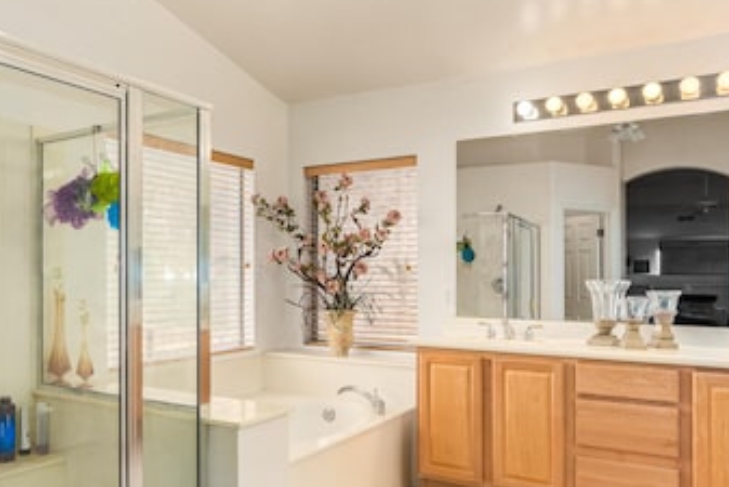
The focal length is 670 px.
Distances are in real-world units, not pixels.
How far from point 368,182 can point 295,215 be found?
0.56 meters

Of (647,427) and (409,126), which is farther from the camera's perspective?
(409,126)

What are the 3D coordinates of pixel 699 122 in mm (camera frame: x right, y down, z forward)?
(1640, -594, 3666)

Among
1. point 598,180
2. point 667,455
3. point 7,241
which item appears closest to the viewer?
point 7,241

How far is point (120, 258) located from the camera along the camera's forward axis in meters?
2.22

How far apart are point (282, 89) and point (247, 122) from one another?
375 mm

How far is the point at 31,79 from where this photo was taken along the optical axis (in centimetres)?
203

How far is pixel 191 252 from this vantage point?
8.21 ft

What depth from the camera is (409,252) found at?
436 cm

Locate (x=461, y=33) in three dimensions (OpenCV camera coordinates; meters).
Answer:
(0.49, -1.10, 3.69)

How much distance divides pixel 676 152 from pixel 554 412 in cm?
146

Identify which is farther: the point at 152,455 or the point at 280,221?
the point at 280,221

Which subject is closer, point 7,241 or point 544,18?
point 7,241

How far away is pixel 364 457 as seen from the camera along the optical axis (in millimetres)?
3490

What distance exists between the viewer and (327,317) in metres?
4.45

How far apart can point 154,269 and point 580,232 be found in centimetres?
244

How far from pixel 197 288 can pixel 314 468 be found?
112 cm

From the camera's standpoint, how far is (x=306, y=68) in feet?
13.7

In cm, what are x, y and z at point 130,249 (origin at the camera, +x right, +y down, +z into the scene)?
(-81, 2, 223)

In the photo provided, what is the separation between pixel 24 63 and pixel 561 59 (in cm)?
293

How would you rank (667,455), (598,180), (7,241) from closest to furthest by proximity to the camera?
(7,241)
(667,455)
(598,180)

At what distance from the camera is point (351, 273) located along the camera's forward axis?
14.5 ft

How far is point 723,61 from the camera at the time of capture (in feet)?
11.8
